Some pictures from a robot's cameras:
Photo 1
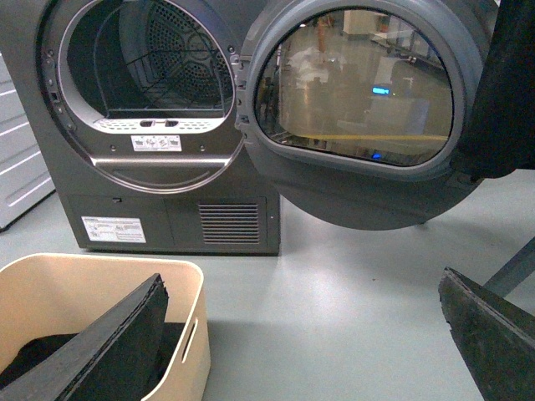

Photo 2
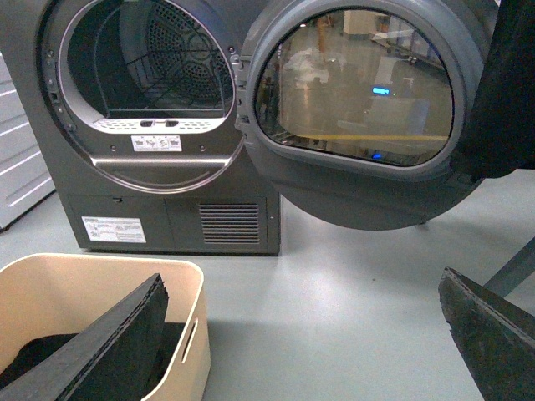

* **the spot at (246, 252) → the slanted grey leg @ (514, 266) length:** 64.4 cm
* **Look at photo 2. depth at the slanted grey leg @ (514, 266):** 72.2 cm
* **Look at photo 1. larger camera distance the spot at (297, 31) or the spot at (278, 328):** the spot at (278, 328)
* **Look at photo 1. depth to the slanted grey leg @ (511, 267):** 72.0 cm
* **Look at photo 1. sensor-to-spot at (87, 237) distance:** 94.4 cm
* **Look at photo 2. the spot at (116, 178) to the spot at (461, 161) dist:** 75.6 cm
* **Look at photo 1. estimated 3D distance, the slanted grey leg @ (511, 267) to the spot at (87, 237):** 107.1 cm
